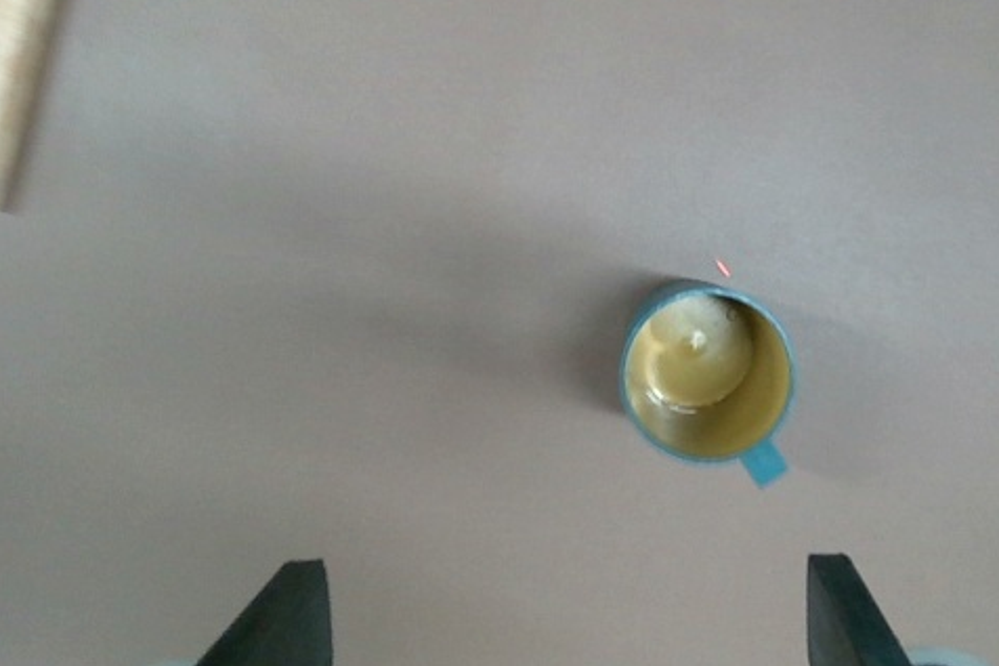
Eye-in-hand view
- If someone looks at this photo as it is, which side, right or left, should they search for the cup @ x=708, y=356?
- Right.
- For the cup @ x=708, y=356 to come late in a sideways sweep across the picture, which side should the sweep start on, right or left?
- Left.
